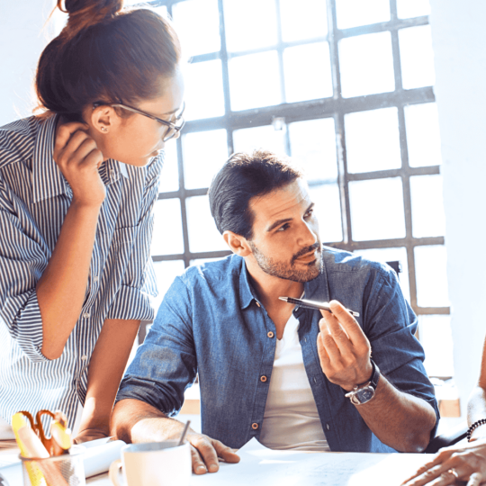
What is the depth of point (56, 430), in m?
0.893
